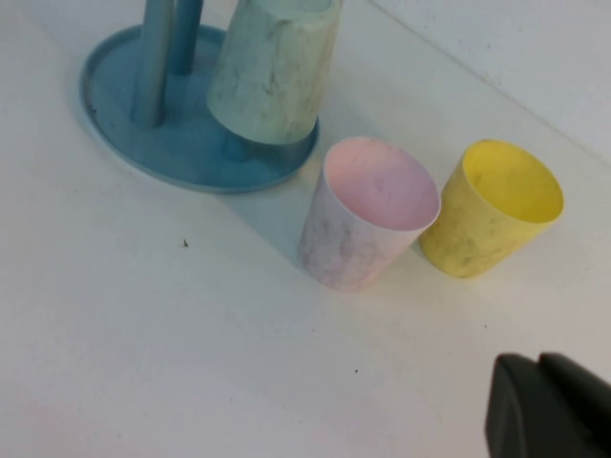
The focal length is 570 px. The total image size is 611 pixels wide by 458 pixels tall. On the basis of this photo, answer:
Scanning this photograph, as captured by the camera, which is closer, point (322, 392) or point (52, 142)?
point (322, 392)

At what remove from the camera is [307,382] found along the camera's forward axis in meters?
0.353

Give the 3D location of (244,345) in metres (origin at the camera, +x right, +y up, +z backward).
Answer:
(-0.034, -0.063, -0.354)

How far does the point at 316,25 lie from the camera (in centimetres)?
33.0

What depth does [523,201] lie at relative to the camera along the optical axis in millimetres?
434

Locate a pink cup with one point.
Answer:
(368,216)

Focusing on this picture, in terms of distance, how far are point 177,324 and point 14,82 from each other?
22.8cm

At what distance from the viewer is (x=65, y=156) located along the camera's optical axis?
39.8 cm

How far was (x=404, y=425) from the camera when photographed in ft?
1.168

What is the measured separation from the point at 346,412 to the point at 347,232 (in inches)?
4.31

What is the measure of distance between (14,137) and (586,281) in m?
0.459

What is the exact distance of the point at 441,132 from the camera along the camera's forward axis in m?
0.558

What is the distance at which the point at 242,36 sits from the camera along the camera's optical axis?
1.119 ft

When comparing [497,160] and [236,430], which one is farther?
[497,160]

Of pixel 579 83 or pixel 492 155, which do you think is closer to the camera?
pixel 492 155

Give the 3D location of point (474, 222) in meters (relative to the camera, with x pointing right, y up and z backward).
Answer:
(0.118, 0.015, -0.390)

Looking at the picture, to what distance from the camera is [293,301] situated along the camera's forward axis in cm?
38.5

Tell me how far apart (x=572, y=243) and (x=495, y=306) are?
130 millimetres
